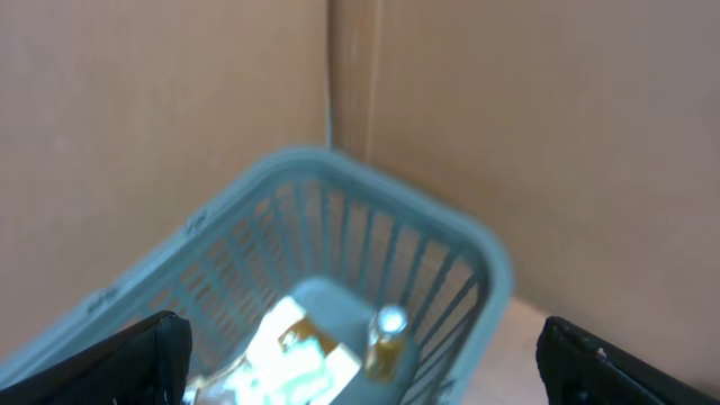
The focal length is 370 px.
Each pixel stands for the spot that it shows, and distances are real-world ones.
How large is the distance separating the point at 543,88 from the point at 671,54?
112 mm

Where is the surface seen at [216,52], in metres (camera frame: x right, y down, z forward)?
(-0.179, -0.187, 0.450)

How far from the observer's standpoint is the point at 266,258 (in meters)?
0.497

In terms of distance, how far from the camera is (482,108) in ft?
1.561

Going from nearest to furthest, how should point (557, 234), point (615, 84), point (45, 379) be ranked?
point (45, 379), point (615, 84), point (557, 234)

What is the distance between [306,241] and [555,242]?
1.190 ft

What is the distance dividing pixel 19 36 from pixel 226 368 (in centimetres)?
41.8

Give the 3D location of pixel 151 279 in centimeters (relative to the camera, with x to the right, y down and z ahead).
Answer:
(-19.8, 7.2, 34.3)

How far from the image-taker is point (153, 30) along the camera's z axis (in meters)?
0.377

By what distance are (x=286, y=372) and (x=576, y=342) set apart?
471mm

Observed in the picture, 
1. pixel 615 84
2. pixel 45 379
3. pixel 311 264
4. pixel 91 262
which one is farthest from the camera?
pixel 311 264

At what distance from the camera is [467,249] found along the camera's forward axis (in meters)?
0.378

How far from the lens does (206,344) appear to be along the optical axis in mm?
452

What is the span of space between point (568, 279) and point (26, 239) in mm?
683

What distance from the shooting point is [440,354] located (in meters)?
0.383

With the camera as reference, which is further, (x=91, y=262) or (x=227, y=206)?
(x=91, y=262)

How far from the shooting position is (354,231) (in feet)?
1.594

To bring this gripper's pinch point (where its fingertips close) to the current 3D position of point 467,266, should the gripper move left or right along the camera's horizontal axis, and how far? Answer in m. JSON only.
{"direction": "right", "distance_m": 0.113}

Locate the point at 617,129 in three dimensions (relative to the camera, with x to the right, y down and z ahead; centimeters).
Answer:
(27.4, -7.9, 38.7)

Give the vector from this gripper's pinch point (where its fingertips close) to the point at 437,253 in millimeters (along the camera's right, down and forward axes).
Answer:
(87, 23, 317)

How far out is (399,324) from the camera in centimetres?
40.3

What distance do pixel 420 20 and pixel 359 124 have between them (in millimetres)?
222

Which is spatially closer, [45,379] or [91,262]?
[45,379]

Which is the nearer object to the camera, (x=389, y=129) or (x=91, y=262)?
(x=91, y=262)

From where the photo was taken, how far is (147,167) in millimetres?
438

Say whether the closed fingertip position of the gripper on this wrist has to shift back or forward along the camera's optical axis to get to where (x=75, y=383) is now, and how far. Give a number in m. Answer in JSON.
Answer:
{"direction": "back", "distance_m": 0.034}

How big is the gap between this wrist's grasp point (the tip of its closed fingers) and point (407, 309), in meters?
0.439
